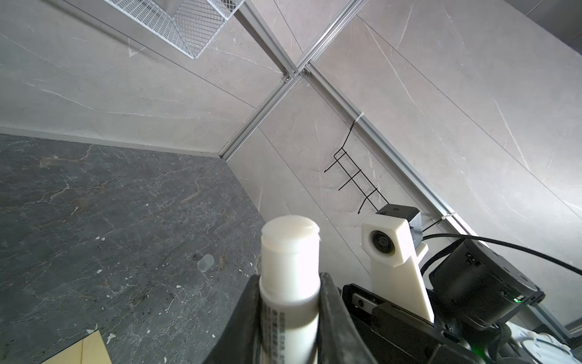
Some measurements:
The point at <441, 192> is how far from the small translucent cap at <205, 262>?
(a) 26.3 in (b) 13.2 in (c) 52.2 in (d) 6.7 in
(a) 26.3 in
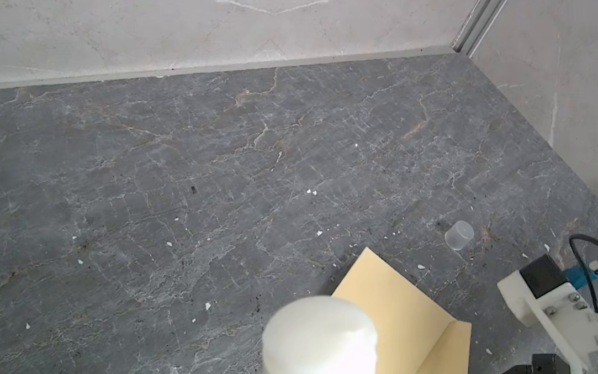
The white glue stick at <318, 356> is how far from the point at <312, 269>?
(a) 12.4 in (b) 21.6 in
(a) 12.4 in
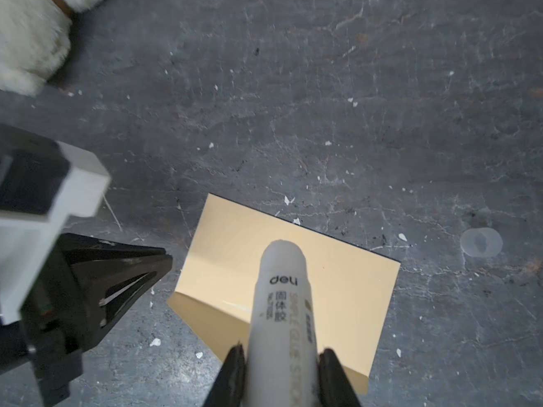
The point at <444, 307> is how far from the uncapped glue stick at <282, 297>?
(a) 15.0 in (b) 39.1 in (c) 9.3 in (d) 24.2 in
(c) 9.3 in
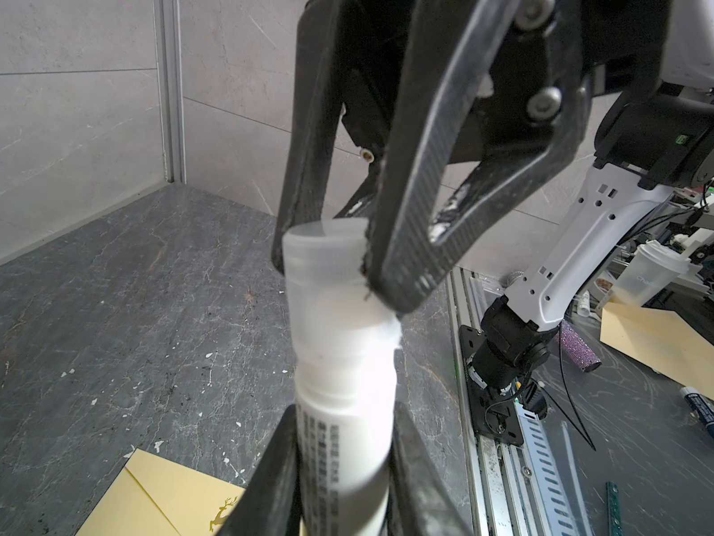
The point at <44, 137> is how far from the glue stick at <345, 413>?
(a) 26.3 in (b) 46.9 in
(a) 26.3 in
